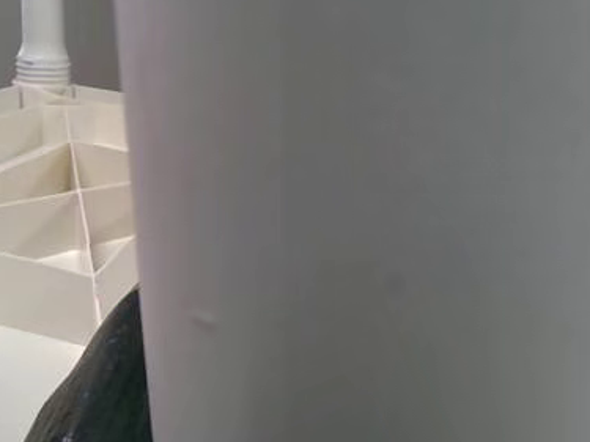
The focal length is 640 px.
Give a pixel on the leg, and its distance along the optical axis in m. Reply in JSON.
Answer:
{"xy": [394, 202], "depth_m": 0.051}

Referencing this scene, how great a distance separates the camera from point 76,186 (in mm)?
419

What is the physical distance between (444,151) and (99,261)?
314 millimetres

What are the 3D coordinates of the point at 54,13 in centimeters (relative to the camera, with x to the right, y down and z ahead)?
(-18.8, -16.2, 48.5)

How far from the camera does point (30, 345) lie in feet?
0.841

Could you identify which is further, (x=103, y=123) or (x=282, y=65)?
(x=103, y=123)

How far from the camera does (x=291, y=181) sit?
51 mm

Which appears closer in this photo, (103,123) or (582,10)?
(582,10)

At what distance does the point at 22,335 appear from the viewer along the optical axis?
10.26 inches

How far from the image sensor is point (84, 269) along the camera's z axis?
12.60 inches

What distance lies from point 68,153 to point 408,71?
0.416 metres

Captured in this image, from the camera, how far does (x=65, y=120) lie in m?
0.471

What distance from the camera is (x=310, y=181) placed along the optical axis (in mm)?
51

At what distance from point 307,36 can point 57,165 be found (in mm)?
405

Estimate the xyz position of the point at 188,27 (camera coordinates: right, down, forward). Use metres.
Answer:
(-0.009, -0.015, 0.050)

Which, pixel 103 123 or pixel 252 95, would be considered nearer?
pixel 252 95

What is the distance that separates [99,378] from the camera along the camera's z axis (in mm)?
65
